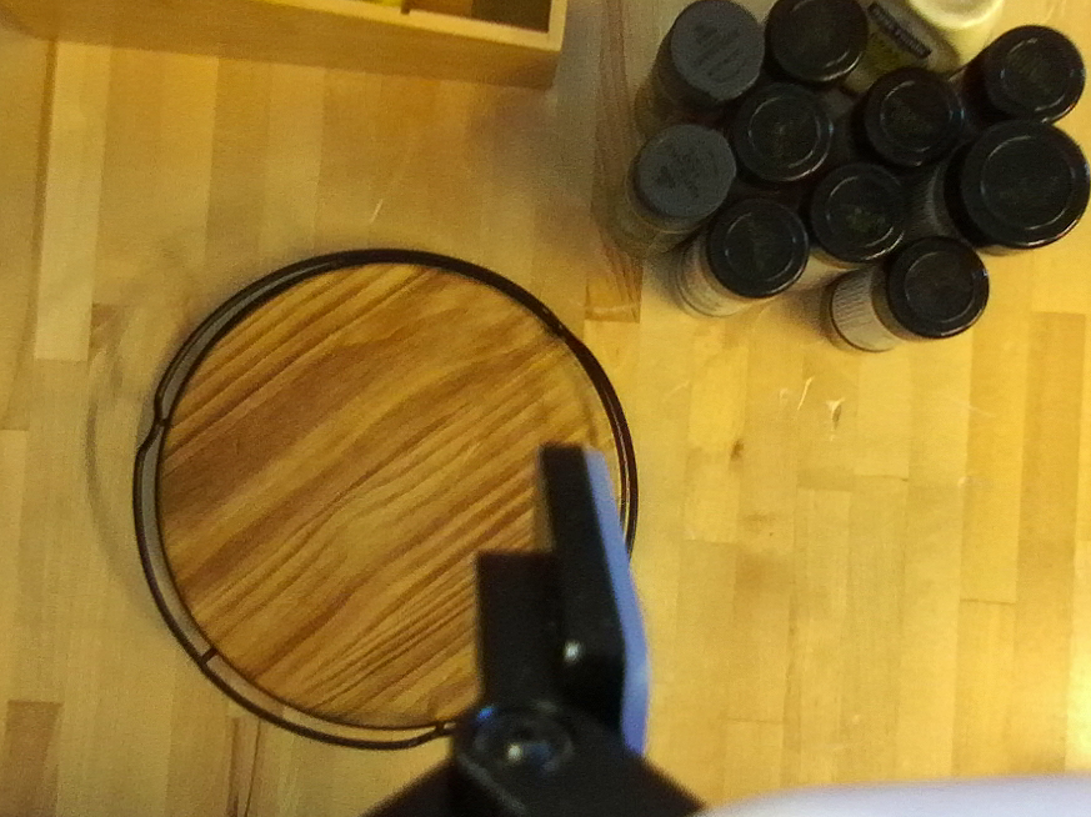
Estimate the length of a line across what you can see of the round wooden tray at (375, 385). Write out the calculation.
Physical size ≈ 24.6 cm
Opposite edges: (200, 666), (531, 295)
Apparent size = √((531 - 200)² + (666 - 295)²) = 497 px
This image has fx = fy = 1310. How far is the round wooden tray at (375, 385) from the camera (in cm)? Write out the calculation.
Distance from the camera = focal length · physical size / apparent size = 1310 · 24.6 / 497 = 64.8 cm
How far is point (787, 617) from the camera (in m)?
0.67
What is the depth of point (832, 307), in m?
0.64
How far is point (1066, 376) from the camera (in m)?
0.67
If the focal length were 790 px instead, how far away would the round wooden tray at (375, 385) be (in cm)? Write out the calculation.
Distance from the camera = focal length · physical size / apparent size = 790 · 24.6 / 497 = 39.1 cm
